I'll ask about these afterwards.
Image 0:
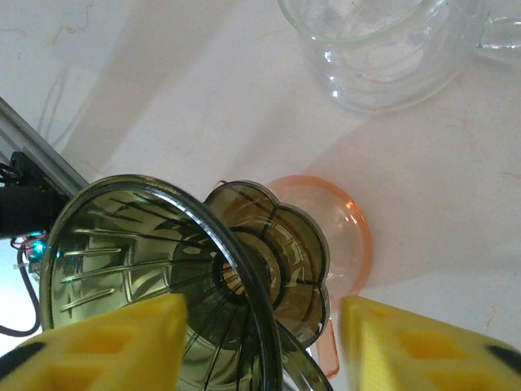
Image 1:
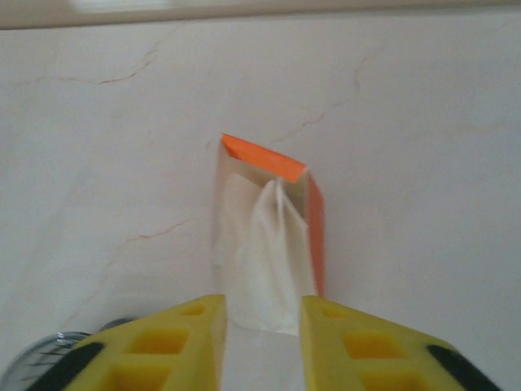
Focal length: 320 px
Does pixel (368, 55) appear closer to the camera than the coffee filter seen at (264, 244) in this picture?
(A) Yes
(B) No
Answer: B
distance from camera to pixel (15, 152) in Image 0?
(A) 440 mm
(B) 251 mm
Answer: A
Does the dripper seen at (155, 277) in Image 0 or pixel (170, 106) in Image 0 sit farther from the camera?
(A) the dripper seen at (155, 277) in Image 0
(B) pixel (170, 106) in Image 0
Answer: B
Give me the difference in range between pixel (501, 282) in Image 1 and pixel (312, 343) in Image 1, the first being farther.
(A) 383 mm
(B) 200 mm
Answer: B
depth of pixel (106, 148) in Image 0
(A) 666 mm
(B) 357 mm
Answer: B
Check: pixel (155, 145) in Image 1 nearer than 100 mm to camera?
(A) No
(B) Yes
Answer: A
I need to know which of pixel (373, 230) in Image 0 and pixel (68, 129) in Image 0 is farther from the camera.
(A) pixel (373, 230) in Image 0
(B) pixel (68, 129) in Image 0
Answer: B
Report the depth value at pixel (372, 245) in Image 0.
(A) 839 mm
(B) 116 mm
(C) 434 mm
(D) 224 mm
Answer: D
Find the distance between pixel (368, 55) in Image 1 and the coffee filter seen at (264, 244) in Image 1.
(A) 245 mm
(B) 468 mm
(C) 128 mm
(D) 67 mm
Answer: A
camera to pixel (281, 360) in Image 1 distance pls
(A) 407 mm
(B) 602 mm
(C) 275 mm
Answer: C
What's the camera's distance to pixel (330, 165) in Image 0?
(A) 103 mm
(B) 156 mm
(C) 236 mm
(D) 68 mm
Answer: C
